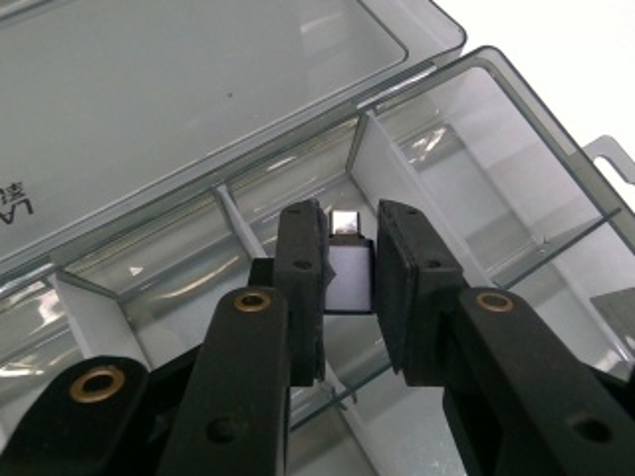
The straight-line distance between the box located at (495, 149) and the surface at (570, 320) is 7.0 centimetres.
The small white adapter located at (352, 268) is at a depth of 10.2 centimetres.
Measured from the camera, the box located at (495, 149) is 17.2 centimetres away.
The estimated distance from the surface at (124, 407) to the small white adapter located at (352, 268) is 5.9 centimetres.
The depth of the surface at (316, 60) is 18.0 centimetres.
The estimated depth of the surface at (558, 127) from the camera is 13.2 centimetres.
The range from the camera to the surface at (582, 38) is 19.3 centimetres.
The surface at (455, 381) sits 7.7 centimetres from the camera.
